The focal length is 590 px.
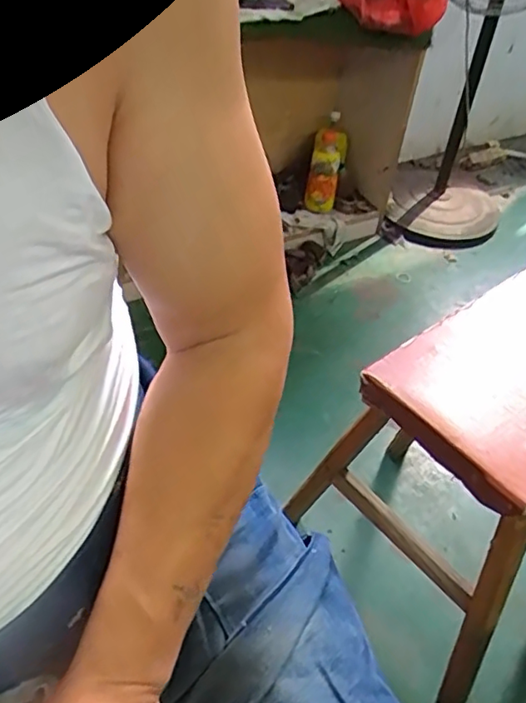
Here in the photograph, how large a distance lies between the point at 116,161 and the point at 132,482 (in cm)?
19.7

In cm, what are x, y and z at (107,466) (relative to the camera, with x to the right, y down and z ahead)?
(-9.3, 6.9, 35.9)

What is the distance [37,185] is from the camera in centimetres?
22.4

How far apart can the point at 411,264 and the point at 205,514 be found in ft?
4.981

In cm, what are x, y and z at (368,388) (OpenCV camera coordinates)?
(11.9, 4.2, 66.4)

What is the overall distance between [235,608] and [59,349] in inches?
9.50

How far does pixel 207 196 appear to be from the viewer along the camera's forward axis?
29.0cm

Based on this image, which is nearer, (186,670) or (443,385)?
(186,670)

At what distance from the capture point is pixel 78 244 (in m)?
0.248

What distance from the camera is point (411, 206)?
1.891m

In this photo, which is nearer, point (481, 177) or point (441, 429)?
point (441, 429)

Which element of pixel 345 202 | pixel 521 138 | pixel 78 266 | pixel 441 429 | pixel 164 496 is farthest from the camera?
pixel 521 138

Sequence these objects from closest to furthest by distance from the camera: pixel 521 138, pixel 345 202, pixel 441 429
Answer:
1. pixel 441 429
2. pixel 345 202
3. pixel 521 138

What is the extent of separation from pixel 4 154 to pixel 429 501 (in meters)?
1.070

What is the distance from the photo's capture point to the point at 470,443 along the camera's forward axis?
0.596 meters

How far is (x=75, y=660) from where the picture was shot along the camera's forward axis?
331 millimetres

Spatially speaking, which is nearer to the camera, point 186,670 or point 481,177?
point 186,670

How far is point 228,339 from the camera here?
0.355 m

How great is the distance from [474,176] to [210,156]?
2.155 metres

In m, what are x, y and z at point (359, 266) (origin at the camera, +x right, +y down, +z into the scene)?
(0.287, -0.251, 1.739)

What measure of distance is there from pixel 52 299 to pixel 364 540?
0.897 meters

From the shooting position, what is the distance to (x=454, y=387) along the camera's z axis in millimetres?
659

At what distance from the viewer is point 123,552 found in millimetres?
345
